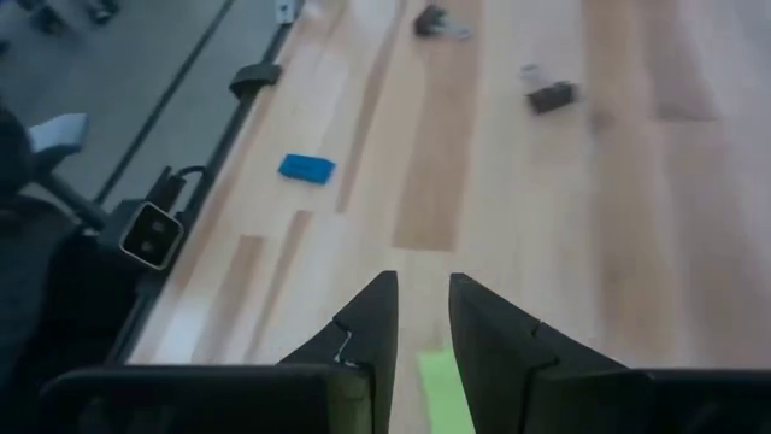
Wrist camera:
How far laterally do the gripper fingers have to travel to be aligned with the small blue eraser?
left by 3 inches
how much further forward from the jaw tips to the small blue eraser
9 inches
